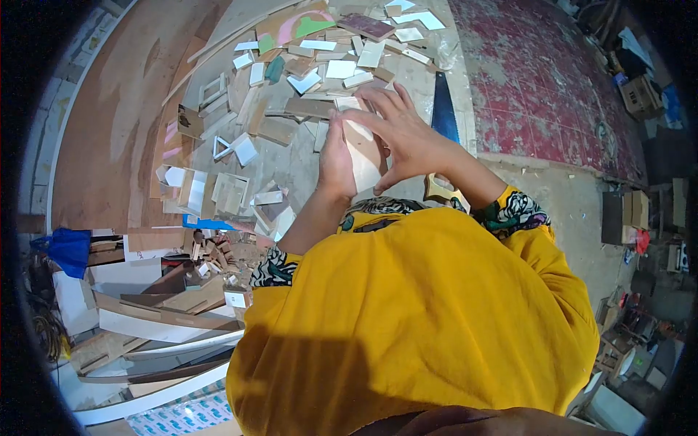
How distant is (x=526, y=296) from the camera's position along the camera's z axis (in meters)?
0.160

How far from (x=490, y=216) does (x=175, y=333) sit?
1.608 m

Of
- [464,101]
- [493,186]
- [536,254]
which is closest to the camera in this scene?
[536,254]

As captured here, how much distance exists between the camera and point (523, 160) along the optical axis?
1.112 metres

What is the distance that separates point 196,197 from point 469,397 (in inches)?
34.03

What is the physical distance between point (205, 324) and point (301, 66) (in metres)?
1.475

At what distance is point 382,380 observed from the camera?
0.481 ft

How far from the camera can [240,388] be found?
15.2 centimetres

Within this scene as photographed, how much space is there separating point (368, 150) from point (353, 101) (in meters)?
0.074

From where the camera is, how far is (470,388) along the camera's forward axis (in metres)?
0.118

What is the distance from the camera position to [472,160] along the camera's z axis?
0.283 meters

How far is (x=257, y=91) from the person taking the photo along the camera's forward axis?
60.0cm

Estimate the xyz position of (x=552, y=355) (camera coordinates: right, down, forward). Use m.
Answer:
(0.164, 0.111, 0.112)

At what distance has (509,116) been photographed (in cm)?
106.9

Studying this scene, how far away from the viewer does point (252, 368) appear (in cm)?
16.9

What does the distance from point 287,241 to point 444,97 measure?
0.581 m

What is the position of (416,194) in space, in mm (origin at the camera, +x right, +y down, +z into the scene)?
(143, -82, 569)

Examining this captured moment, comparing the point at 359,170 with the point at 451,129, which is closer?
the point at 359,170

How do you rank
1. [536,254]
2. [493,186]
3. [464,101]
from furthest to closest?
[464,101], [493,186], [536,254]

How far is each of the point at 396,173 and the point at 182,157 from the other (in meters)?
0.818

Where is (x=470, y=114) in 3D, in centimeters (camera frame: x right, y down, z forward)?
(32.2, -33.1, 54.7)

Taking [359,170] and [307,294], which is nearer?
[307,294]

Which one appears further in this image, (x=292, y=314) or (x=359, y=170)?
(x=359, y=170)
